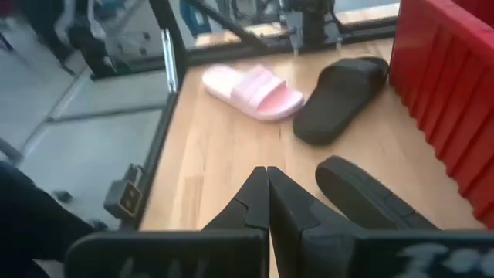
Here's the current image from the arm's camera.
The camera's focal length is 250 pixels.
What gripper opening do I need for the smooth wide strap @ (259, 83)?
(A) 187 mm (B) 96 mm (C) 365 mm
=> B
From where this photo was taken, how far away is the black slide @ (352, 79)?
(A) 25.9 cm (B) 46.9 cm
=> B
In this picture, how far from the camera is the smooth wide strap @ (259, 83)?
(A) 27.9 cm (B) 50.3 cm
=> B
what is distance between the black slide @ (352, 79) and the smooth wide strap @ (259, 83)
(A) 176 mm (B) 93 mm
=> A
